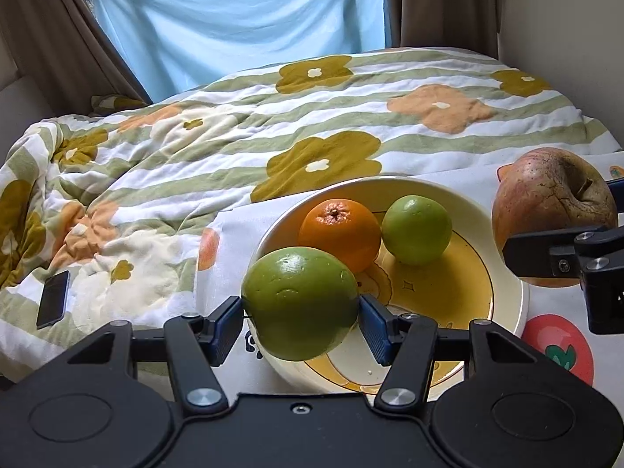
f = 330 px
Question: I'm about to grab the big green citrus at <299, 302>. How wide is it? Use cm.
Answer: 4.8

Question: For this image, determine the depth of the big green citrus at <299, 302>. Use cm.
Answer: 12.5

